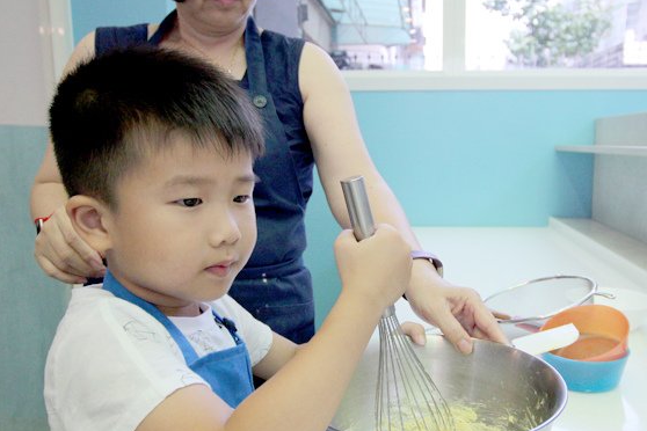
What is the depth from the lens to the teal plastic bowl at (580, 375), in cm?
83.6
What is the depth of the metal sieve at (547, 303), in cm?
121.6
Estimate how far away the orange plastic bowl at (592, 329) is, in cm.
93.6
